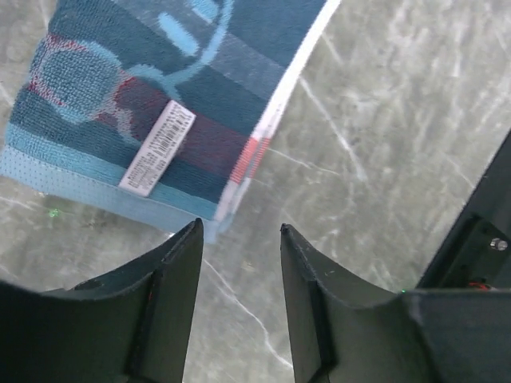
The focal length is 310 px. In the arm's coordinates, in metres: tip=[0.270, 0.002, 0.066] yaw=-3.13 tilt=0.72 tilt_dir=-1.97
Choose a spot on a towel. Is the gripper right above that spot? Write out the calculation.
Towel: pixel (117, 63)
Going straight down, the gripper lands at: (219, 204)
Offset right in the picture ~ -0.051 m
Offset up in the picture ~ 0.079 m
Picture right, in the arm's axes = (cos(yaw), sin(yaw)) = (cos(-3.13), sin(-3.13)) = (-1.000, -0.012)
Picture up, in the arm's axes = (-sin(yaw), cos(yaw)) = (0.012, -1.000)
Move = offset right * picture right + offset up * picture up = -0.051 * (-1.000, -0.012) + 0.079 * (0.012, -1.000) = (0.052, -0.078) m
Target = tip + move = (0.270, 0.002) + (0.052, -0.078) = (0.322, -0.076) m
Length of the move = sqrt(0.052**2 + (-0.078)**2) = 0.094 m
Lined up (within 0.02 m)? 0.094 >= 0.02, so no
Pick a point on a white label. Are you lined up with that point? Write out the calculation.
White label: pixel (158, 149)
Going straight down, the gripper lands at: (219, 204)
Offset right in the picture ~ -0.035 m
Offset up in the picture ~ 0.035 m
Picture right, in the arm's axes = (cos(yaw), sin(yaw)) = (cos(-3.13), sin(-3.13)) = (-1.000, -0.012)
Picture up, in the arm's axes = (-sin(yaw), cos(yaw)) = (0.012, -1.000)
Move = offset right * picture right + offset up * picture up = -0.035 * (-1.000, -0.012) + 0.035 * (0.012, -1.000) = (0.035, -0.035) m
Target = tip + move = (0.270, 0.002) + (0.035, -0.035) = (0.305, -0.033) m
Length of the move = sqrt(0.035**2 + (-0.035)**2) = 0.049 m
Lined up (within 0.02 m)? 0.049 >= 0.02, so no
